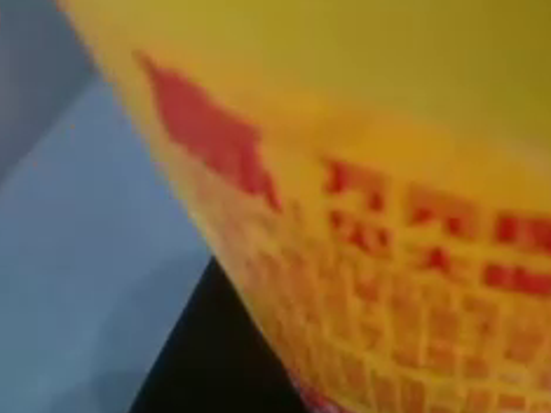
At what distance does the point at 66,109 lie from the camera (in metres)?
0.362

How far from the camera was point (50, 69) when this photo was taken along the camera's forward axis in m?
0.375

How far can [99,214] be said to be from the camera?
327 mm

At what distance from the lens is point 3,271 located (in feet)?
1.033

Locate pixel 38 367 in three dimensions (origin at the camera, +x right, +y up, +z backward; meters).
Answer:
(-0.080, -0.055, -0.290)

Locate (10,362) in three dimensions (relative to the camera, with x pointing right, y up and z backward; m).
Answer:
(-0.090, -0.053, -0.292)

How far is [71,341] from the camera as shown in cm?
29.4

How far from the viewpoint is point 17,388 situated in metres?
0.286

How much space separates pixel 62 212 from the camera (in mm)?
329

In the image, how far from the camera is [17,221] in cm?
32.8

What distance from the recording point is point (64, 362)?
0.290 meters
